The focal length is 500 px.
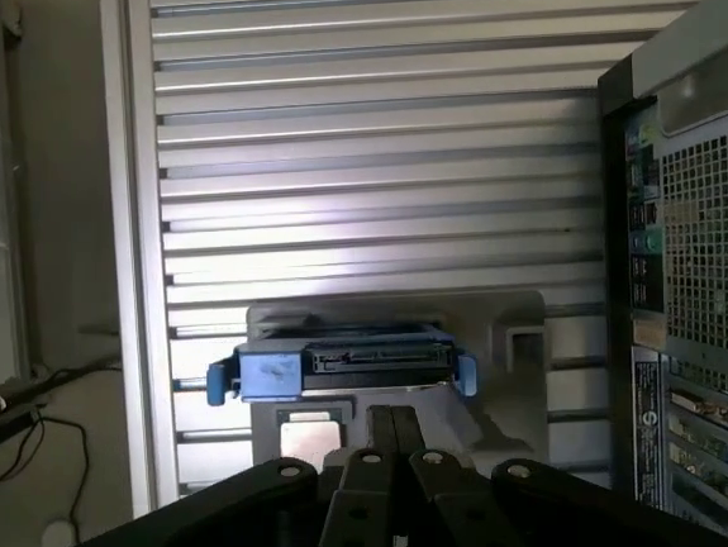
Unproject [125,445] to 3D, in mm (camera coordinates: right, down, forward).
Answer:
(-583, 420, 1205)

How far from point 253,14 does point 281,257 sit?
183 mm

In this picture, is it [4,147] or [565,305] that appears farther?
[4,147]

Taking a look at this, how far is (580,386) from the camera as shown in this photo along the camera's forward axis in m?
0.372

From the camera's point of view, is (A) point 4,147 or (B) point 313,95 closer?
(B) point 313,95

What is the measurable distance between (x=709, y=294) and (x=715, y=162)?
0.231 ft

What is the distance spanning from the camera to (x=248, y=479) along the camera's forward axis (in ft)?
0.318

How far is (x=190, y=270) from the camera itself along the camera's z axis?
370 millimetres

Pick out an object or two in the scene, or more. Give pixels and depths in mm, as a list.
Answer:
- disk [341,365]: 215 mm

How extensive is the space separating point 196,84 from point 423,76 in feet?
0.553

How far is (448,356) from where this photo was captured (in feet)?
0.715

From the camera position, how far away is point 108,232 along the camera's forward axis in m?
1.175

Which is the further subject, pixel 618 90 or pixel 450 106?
pixel 450 106

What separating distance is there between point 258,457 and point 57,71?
1217mm

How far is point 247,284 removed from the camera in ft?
1.210

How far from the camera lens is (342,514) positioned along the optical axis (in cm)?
8.3

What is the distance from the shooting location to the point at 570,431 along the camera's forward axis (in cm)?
37.2

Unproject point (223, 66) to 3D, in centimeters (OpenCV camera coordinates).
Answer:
(-10.5, -15.5, 36.6)
